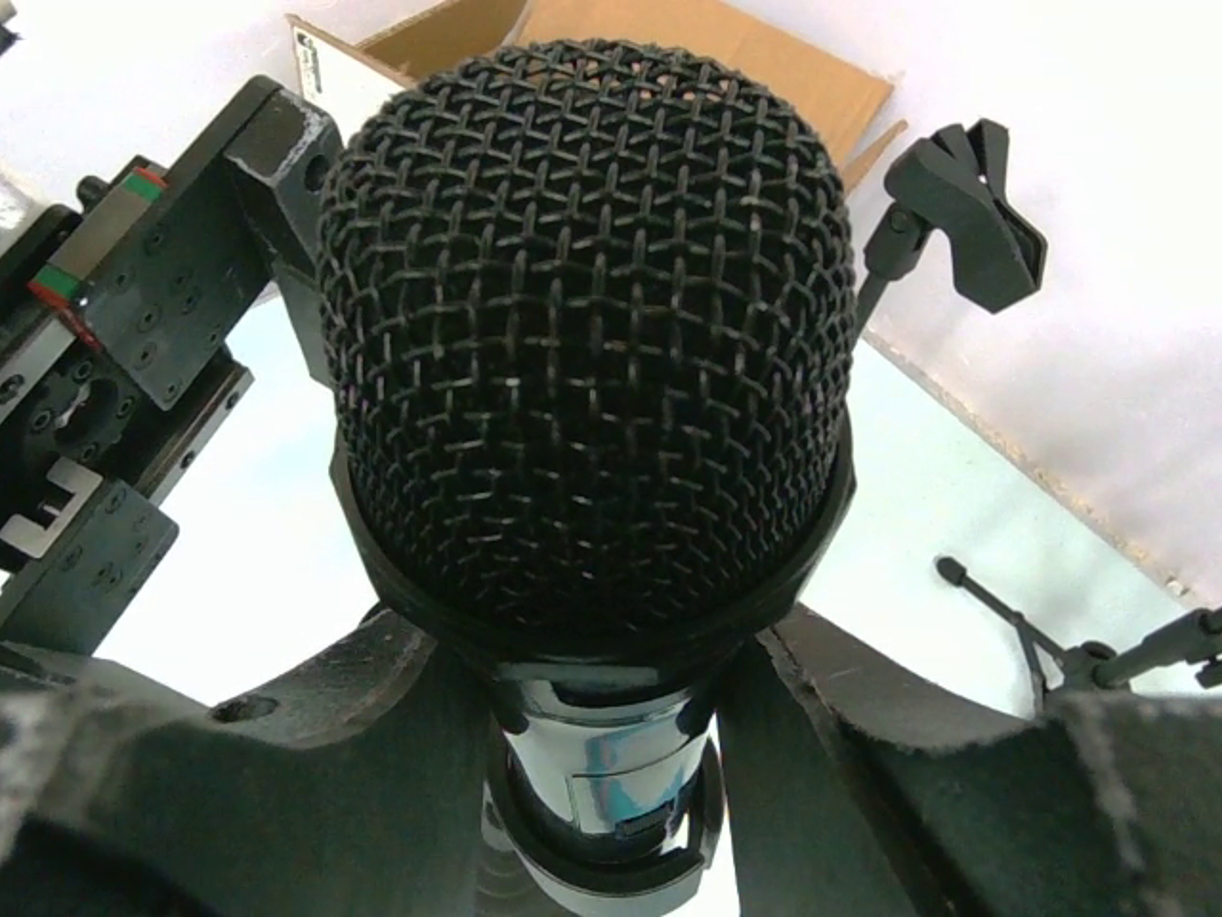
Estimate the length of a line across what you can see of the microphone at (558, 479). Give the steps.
Real span ≈ 5.3 cm
Opposite edges: (339, 492), (849, 464)
Apparent span = √((849 − 339)² + (492 − 464)²) = 511 px
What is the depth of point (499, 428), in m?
0.07
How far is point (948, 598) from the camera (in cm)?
58.1
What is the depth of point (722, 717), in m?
0.12
